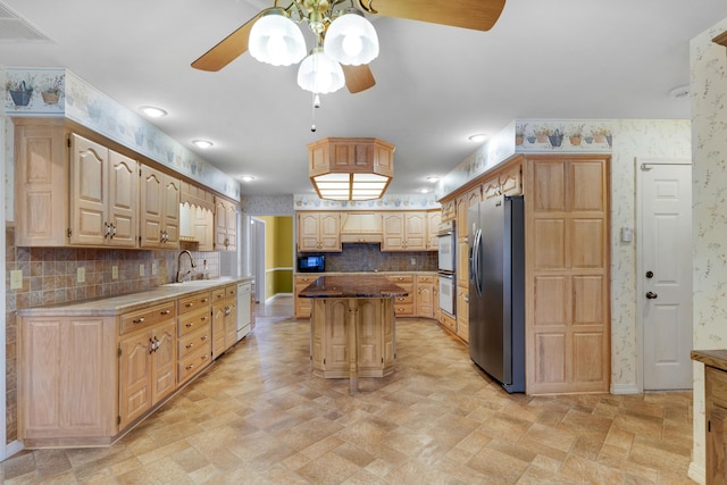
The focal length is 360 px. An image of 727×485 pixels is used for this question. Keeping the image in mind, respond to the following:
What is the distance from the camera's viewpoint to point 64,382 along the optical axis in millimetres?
2295

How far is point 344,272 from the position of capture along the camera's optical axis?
710cm

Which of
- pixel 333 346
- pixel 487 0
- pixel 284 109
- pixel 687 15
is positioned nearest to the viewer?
pixel 487 0

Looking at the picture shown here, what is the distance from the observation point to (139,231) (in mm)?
3018

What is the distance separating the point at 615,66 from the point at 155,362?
12.5 ft

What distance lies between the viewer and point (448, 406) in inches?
114

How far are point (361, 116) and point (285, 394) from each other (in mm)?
2478

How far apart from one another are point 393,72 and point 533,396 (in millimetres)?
2841

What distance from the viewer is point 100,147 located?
2582mm

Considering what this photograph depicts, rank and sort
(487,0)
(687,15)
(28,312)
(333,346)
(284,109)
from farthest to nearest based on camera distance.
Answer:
1. (333,346)
2. (284,109)
3. (28,312)
4. (687,15)
5. (487,0)

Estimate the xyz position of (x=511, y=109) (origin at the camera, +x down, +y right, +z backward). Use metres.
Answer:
(-1.08, 1.21, -2.93)

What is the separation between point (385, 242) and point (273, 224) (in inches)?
153

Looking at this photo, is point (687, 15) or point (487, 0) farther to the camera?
point (687, 15)

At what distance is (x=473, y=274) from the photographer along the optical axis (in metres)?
3.77

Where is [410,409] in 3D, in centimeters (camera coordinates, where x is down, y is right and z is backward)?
(132, 37, -284)

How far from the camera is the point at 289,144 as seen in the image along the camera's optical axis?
3877mm

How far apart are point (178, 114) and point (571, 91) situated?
3077 mm

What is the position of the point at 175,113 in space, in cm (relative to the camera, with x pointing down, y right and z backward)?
(-107, -155, -297)

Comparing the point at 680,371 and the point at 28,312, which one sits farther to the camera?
the point at 680,371

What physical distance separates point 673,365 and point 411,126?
3117mm

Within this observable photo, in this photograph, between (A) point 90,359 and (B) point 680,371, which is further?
(B) point 680,371

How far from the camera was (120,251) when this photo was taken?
10.5 ft

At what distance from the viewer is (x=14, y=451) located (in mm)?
2215
